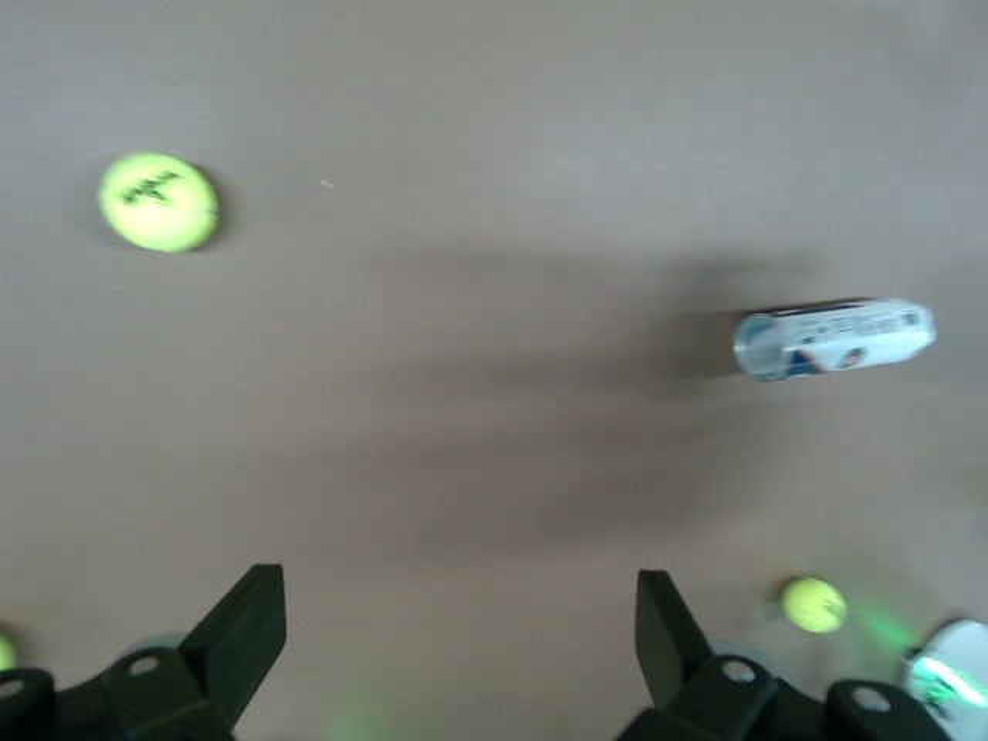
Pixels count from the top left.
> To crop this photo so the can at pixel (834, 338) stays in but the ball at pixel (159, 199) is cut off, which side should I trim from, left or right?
left
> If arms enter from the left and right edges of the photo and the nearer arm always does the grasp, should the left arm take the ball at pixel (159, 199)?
yes
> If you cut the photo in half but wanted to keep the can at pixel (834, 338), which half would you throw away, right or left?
left
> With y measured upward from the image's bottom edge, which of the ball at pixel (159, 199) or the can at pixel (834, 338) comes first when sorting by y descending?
the ball
